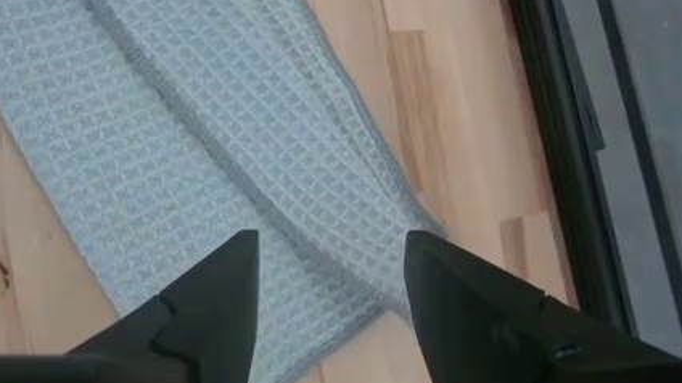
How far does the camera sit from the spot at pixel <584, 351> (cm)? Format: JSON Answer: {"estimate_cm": 6.4}
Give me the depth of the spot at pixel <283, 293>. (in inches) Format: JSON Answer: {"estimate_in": 9.7}
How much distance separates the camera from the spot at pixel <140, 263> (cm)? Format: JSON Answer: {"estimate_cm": 21.8}
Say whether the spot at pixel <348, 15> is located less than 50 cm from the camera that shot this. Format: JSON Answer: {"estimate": true}
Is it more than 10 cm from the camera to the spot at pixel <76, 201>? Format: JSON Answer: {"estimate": true}
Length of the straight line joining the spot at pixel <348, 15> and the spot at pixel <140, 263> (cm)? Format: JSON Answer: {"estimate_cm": 16.7}
